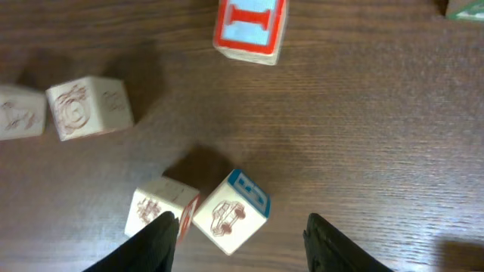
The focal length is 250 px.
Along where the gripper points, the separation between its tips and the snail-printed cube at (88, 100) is 0.057 m.
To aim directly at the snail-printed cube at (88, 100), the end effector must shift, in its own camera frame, up.
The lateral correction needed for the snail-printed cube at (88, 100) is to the left.
